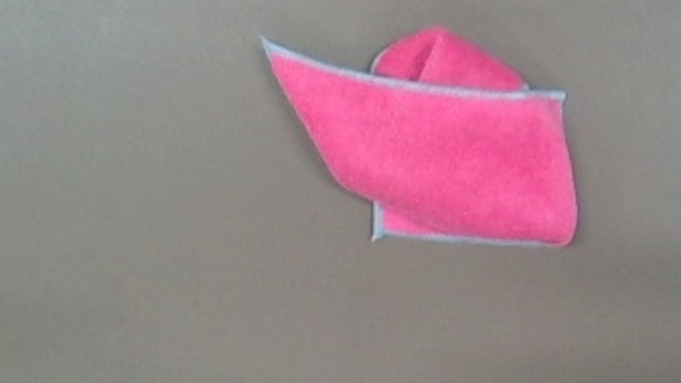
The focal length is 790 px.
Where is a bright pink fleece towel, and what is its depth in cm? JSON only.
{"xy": [438, 134], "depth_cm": 50.3}
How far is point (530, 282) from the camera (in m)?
0.56
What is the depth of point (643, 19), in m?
0.52
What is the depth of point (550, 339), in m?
0.56
